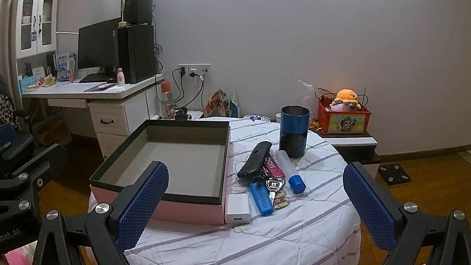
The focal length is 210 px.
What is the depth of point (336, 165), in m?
0.43
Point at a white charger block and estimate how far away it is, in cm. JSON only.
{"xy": [238, 208], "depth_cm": 29.5}
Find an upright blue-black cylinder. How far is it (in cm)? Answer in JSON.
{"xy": [294, 130], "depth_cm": 44.9}
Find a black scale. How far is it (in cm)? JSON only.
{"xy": [393, 174], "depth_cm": 138.8}
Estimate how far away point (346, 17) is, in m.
1.26
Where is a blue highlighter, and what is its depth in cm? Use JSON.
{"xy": [261, 198], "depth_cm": 32.7}
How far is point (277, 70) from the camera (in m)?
1.40
